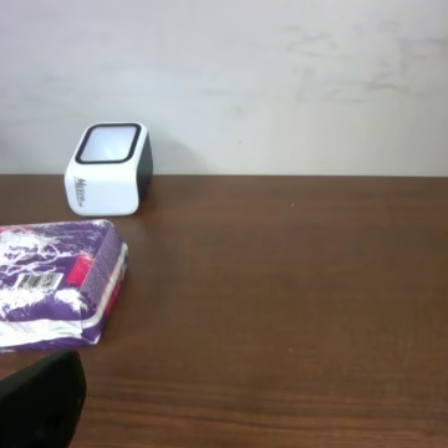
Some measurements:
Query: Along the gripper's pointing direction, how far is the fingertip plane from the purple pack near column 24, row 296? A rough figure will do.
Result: Approx. 18 centimeters
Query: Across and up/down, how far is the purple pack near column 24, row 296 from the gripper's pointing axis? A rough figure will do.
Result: Left: 19 centimeters; down: 10 centimeters
